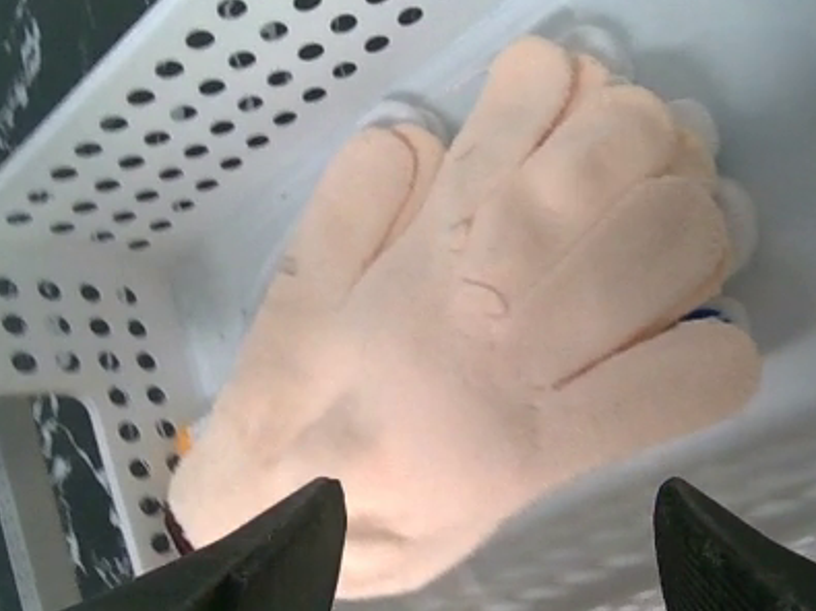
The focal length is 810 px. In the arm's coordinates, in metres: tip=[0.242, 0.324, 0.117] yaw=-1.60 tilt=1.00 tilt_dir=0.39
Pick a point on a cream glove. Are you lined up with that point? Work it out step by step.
Cream glove: pixel (467, 341)
Going straight down, the gripper lands at: (689, 466)
Offset right in the picture ~ -0.048 m
Offset up in the picture ~ 0.035 m
Picture right, in the arm's axes = (cos(yaw), sin(yaw)) = (cos(-1.60), sin(-1.60)) = (-0.029, -1.000)
Picture up, in the arm's axes = (-sin(yaw), cos(yaw)) = (1.000, -0.029)
Move = offset right * picture right + offset up * picture up = -0.048 * (-0.029, -1.000) + 0.035 * (1.000, -0.029) = (0.036, 0.047) m
Target = tip + move = (0.242, 0.324) + (0.036, 0.047) = (0.278, 0.371) m
Length of the move = sqrt(0.036**2 + 0.047**2) = 0.059 m
Lined up (within 0.02 m)? 0.059 >= 0.02, so no
